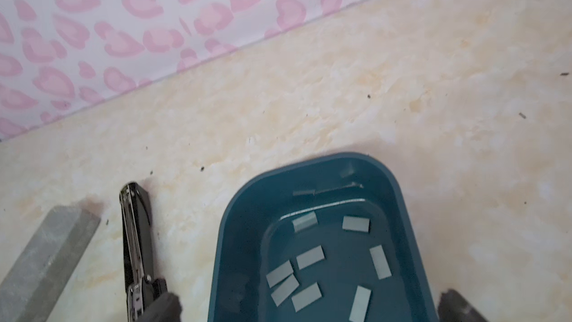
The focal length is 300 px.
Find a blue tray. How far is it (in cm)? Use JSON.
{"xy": [343, 184], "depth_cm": 30.0}
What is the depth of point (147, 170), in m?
0.454
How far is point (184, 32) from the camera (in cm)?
57.1
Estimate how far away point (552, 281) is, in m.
0.232
